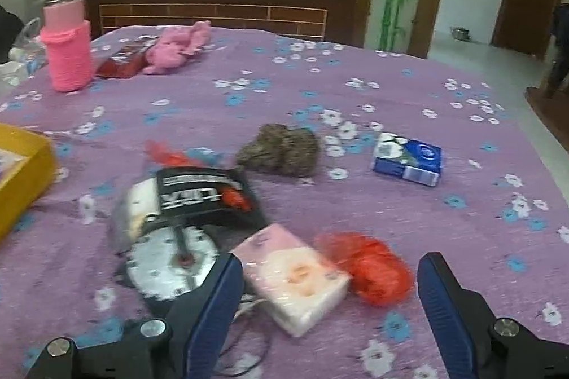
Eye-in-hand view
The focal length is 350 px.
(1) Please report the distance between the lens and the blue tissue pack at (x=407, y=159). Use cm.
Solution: 34.7
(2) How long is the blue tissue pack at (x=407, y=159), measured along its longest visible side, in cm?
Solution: 7.1
